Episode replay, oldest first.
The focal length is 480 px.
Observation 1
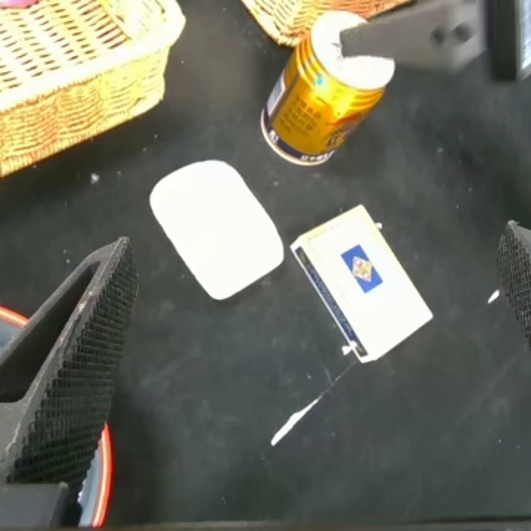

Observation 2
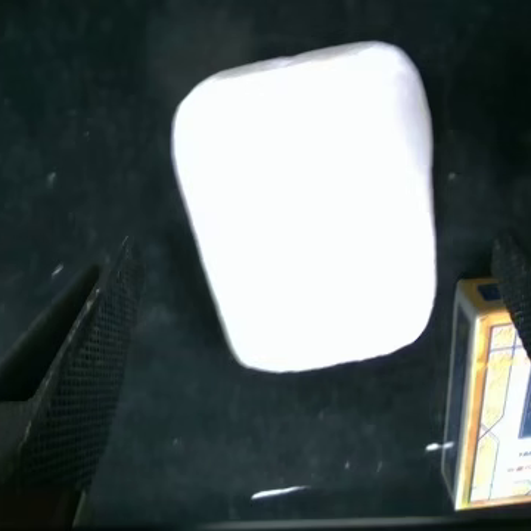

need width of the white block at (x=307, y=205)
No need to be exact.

Approximately 59 mm

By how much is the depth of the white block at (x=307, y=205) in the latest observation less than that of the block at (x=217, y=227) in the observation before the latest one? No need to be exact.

188 mm

